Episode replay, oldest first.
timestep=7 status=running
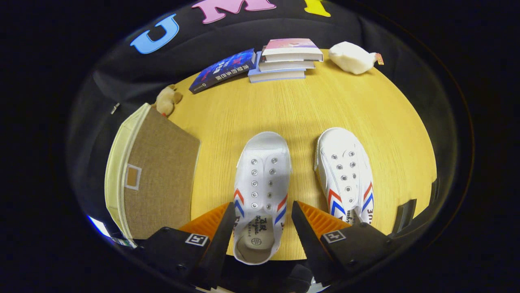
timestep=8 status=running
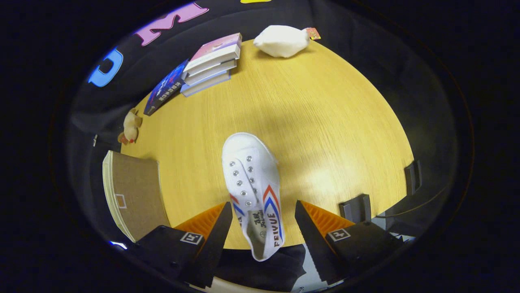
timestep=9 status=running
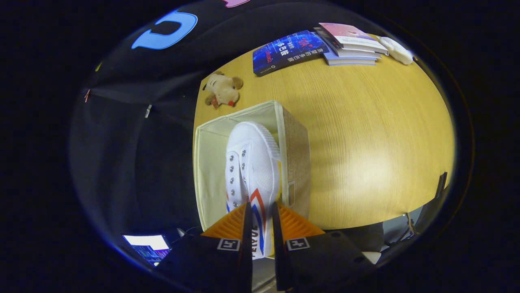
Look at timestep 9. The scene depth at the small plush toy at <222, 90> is 41.5 cm.
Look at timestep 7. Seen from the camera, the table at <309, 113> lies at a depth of 25.9 cm.
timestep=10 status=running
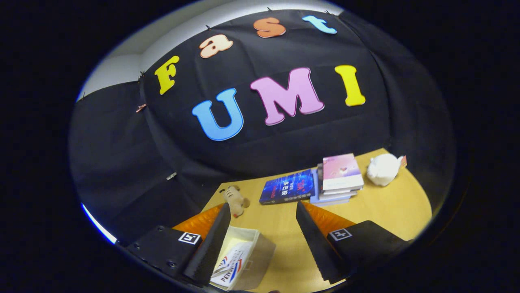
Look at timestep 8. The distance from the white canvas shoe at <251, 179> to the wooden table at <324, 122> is 17.6 cm.
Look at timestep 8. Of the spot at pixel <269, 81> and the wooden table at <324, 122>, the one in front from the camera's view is the wooden table at <324, 122>.
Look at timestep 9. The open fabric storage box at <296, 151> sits 20.1 cm from the camera.
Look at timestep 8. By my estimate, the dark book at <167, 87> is 30.6 cm from the camera.
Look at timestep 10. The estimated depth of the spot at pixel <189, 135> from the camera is 87.5 cm.
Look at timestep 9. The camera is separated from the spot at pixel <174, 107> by 82.2 cm.
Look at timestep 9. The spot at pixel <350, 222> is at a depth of 22.9 cm.
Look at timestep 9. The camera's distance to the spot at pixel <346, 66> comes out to 24.9 cm.
